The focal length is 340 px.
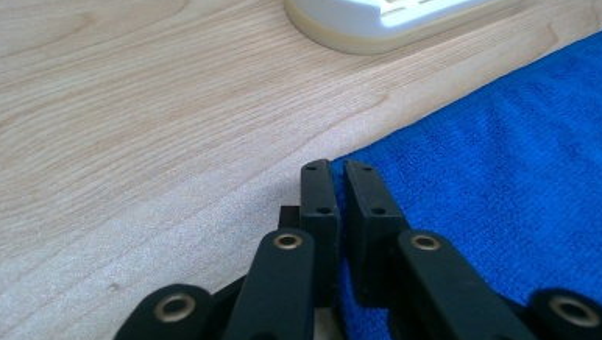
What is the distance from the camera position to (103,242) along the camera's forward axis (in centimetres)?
9.9

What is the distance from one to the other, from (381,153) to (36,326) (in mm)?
109

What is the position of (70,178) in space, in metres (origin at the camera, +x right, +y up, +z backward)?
(-0.073, -0.003, -0.107)

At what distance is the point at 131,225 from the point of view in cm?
10.3

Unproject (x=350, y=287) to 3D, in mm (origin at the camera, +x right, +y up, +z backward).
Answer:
(13, -30, -87)

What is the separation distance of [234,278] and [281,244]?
3.8 centimetres

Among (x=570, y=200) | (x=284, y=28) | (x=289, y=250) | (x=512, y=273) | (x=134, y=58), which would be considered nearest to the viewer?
(x=289, y=250)

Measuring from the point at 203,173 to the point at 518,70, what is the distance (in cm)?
16.0

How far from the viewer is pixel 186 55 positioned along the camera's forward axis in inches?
5.60

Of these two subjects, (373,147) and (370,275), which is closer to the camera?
(370,275)

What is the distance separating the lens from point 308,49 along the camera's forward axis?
6.13 inches

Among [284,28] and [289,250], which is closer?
[289,250]

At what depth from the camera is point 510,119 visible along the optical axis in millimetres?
148

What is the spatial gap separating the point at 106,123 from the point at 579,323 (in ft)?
0.450

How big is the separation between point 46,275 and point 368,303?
0.286 feet

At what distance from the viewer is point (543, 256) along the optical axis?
97 mm

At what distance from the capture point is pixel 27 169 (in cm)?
10.7

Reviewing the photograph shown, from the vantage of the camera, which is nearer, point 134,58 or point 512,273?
point 512,273

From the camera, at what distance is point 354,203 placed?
8.4cm

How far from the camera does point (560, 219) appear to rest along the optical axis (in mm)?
106

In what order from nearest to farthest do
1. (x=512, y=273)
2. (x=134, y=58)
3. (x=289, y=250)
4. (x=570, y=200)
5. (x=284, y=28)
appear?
1. (x=289, y=250)
2. (x=512, y=273)
3. (x=570, y=200)
4. (x=134, y=58)
5. (x=284, y=28)

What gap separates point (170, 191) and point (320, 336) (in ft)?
0.213

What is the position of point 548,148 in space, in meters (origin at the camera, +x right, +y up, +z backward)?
(0.105, 0.009, -0.142)
